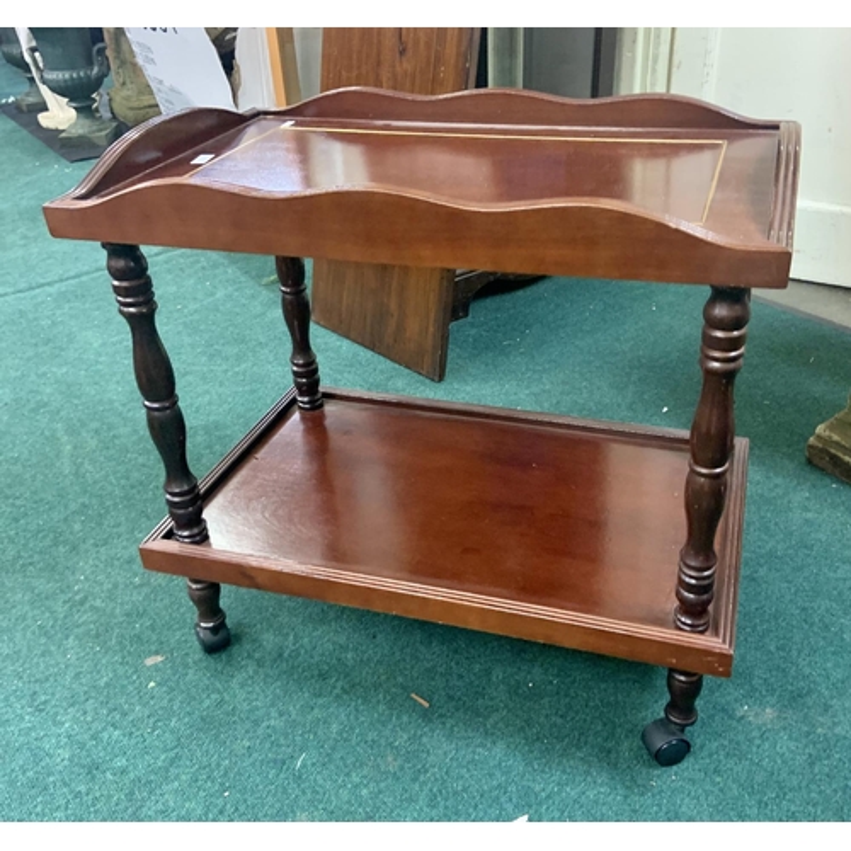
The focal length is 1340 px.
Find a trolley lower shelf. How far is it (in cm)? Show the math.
Location: (468, 521)
Endpoints: (203, 491), (739, 557)
Size in pixels = sqrt((739 - 203)**2 + (557 - 491)**2) = 540 px
Actual size ~ 57.0 cm
Distance = focal length * actual size / size in pixels = 1340 * 57.0 / 540 = 141.4 cm
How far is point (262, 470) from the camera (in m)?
1.526
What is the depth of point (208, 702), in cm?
140.6
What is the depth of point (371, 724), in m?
1.370
